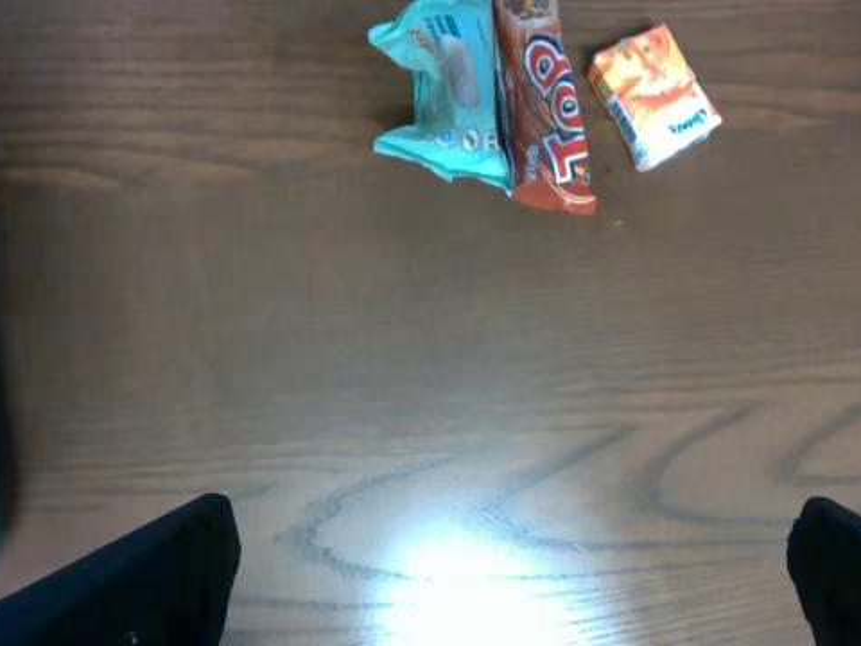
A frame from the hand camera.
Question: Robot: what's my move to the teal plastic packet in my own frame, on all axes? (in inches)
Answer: Travel 2 inches left, 3 inches up and 11 inches forward.

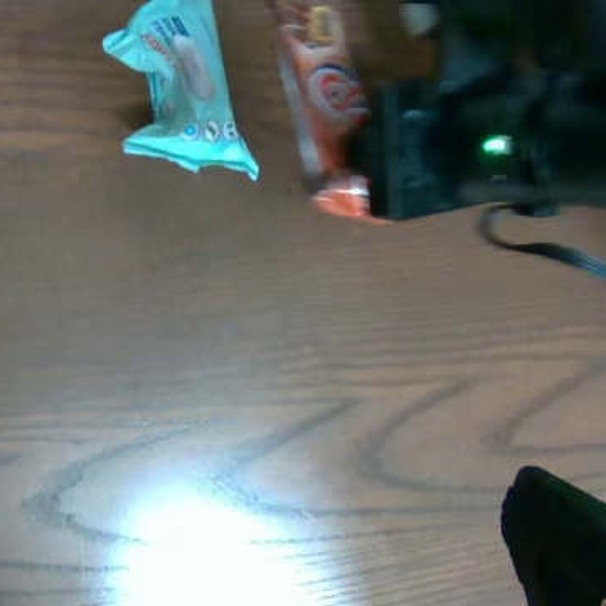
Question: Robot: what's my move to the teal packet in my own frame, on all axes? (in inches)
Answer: Travel 2 inches left, 3 inches up and 11 inches forward.

